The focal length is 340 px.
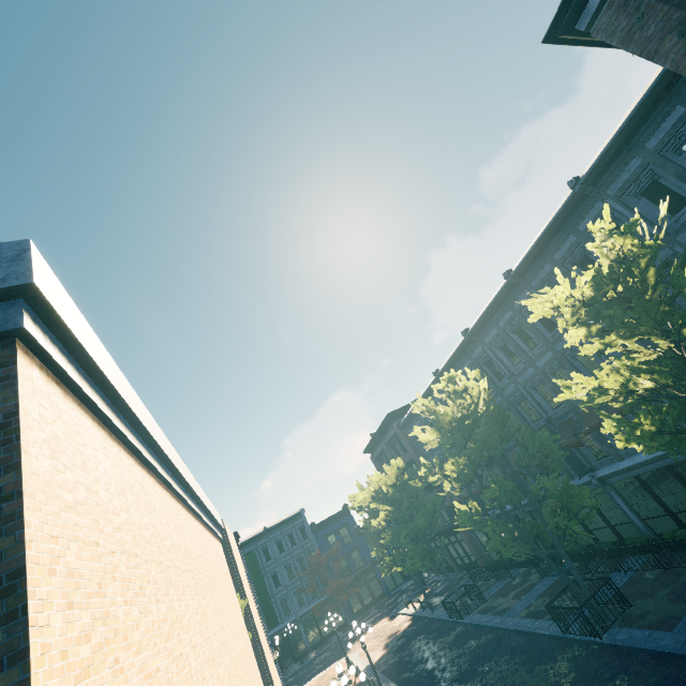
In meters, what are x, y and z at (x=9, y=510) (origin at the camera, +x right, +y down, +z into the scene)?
(-2.24, 1.12, 2.30)

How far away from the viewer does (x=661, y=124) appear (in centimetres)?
1159

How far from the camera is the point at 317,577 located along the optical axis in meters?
41.7

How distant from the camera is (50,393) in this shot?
332 centimetres

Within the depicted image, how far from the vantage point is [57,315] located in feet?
11.3

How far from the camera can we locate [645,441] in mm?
7629

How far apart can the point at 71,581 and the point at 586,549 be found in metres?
24.9

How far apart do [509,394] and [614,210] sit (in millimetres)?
11210

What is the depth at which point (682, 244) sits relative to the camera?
1201 centimetres

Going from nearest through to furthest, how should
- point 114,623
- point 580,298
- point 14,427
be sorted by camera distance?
point 14,427, point 114,623, point 580,298

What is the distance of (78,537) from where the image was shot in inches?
115

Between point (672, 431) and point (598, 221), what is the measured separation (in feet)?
16.4

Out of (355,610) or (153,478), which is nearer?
(153,478)

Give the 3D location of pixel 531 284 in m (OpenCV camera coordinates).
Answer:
(9.58, -2.98, 17.47)

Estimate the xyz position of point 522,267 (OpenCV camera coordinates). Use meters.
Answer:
(8.94, -3.76, 17.08)

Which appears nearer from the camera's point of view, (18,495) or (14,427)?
(18,495)

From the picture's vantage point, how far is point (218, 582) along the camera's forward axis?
32.2 ft

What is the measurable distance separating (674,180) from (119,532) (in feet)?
58.5

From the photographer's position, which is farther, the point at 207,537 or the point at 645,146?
the point at 645,146

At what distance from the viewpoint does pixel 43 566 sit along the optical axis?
231cm

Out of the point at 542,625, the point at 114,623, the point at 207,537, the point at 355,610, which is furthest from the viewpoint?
the point at 355,610

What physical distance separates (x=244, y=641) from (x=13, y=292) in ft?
42.8

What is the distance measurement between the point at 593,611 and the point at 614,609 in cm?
90
